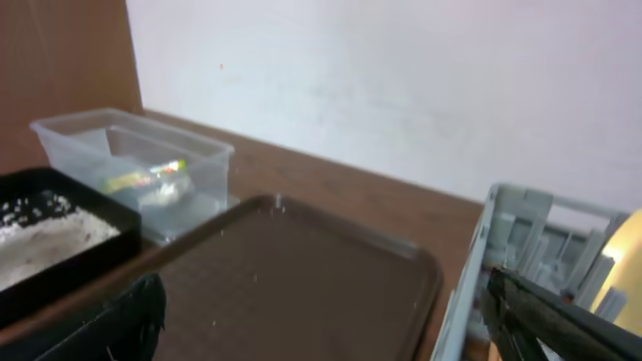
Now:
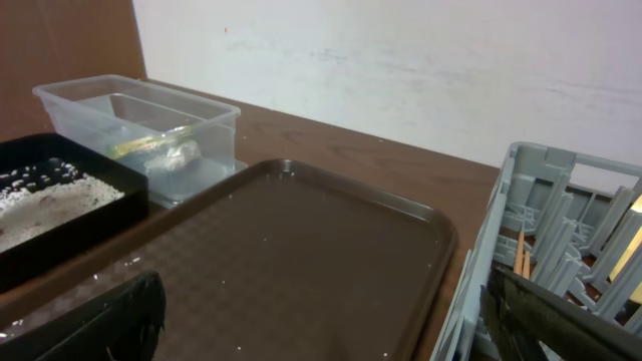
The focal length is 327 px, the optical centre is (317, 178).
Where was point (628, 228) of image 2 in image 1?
[601, 268]
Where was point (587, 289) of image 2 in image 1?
hidden
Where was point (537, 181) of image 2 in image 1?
[517, 220]
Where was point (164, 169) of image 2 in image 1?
[157, 205]
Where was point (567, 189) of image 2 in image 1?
[545, 229]
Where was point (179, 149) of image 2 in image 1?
[172, 185]
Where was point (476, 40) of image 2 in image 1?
[459, 84]
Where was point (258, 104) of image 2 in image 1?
[251, 136]
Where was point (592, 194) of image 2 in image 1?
[568, 233]
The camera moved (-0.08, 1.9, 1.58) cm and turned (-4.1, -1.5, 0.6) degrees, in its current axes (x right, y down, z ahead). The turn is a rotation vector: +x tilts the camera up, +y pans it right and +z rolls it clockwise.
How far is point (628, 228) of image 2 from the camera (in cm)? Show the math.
Same point in image 1: (601, 268)
Lens distortion: small
Without the rotation = (601, 268) rotated by (4.1, 1.5, -0.6) degrees = (612, 242)
Disparity in x = 612 - 628 = -16 px
Pixels from centre = 612 - 317 = 295 px
Depth = (focal length * move right - pixels from centre * move ahead) / disparity = (327 * (-0.08) - 295 * 1.58) / (-16) = (-26.16 - 466.1) / (-16) = -492.26 / (-16) = 30.8 cm
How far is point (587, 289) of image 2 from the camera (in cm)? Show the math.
Same point in image 1: hidden, so can't triangulate
Depth by eye: about 32.5 cm
